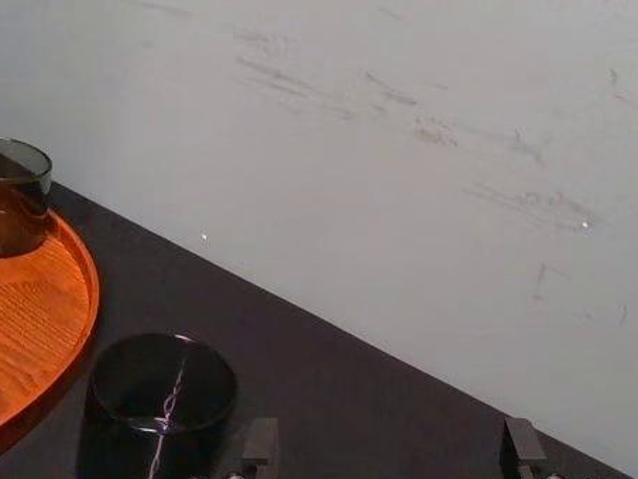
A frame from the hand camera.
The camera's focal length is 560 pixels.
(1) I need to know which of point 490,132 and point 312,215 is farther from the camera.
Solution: point 312,215
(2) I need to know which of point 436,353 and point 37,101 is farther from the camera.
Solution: point 37,101
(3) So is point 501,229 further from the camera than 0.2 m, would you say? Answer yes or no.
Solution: Yes
